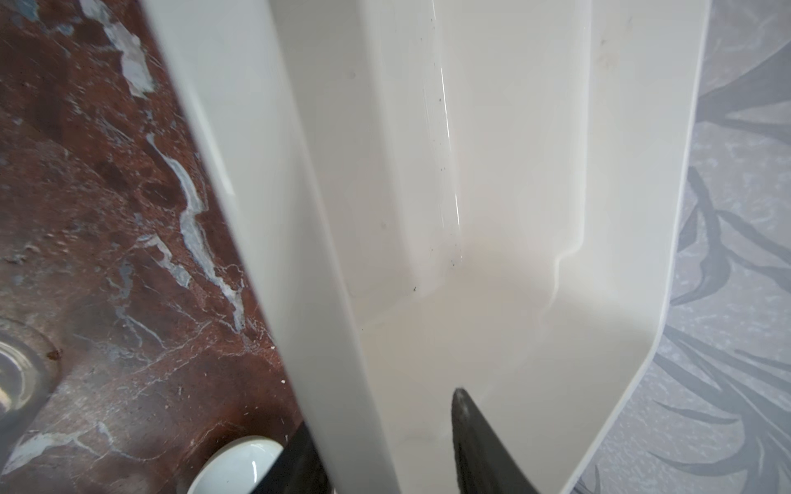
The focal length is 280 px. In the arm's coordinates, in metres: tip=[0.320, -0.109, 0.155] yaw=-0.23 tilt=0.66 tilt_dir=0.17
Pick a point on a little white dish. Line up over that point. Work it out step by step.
Little white dish: pixel (237, 467)
Going straight down, the gripper lands at: (278, 280)
Offset right in the picture ≈ -0.044 m
Offset up in the picture ≈ -0.121 m
Picture right, in the arm's axes = (cos(yaw), sin(yaw)) = (cos(-0.23), sin(-0.23)) = (0.974, -0.228)
Picture up, in the arm's axes = (-sin(yaw), cos(yaw)) = (0.228, 0.974)
Move = offset right × picture right + offset up × picture up = -0.044 × (0.974, -0.228) + (-0.121) × (0.228, 0.974) = (-0.070, -0.108) m
Target = tip + move = (0.320, -0.109) + (-0.070, -0.108) = (0.250, -0.217) m
Length of the move = √((-0.070)² + (-0.108)²) = 0.129 m
Lined up to begin with (within 0.02 m)? 0.129 ≥ 0.02, so no
